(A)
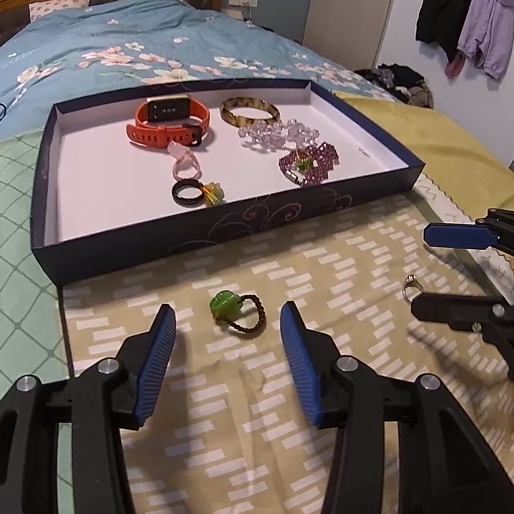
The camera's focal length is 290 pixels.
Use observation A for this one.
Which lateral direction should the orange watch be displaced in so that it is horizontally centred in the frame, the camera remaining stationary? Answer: Right.
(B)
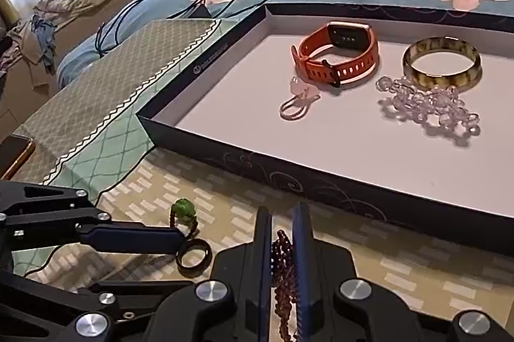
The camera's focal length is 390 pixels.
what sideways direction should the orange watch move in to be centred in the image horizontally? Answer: Left.
